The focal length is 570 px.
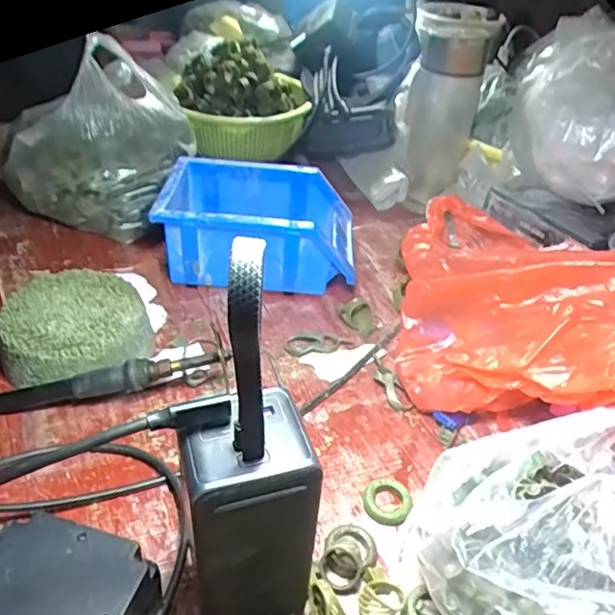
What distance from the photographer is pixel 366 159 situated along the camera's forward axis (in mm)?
773

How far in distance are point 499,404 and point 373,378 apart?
9.9cm

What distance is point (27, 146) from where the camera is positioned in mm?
582

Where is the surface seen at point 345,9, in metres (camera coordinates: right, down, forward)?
(0.055, -0.434, 0.828)

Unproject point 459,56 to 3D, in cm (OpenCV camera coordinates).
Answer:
(16.3, -26.8, 60.7)

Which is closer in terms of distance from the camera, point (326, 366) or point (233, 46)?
point (326, 366)

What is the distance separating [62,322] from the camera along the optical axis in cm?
42.1

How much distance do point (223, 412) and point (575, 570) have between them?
183 millimetres

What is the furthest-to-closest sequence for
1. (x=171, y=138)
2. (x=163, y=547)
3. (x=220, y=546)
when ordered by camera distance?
(x=171, y=138)
(x=163, y=547)
(x=220, y=546)

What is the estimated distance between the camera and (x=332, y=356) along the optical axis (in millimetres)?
478

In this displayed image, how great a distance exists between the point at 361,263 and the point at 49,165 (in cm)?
33.3

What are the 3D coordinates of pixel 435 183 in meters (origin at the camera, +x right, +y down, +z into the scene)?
(0.163, -0.159, 0.724)

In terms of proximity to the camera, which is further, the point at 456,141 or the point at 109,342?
the point at 456,141

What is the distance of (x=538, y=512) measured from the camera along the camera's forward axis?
0.287 m

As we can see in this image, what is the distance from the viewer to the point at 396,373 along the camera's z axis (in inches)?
17.65

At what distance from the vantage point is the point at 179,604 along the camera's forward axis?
30.8 cm

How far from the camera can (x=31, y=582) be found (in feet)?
0.879

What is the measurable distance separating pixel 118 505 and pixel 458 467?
8.22 inches

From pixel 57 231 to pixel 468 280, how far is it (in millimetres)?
422

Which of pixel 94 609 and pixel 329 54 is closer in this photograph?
pixel 94 609

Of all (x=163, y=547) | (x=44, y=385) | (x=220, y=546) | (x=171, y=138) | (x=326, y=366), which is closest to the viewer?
(x=220, y=546)

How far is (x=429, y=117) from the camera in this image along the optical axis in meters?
0.676

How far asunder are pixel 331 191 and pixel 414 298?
194 mm
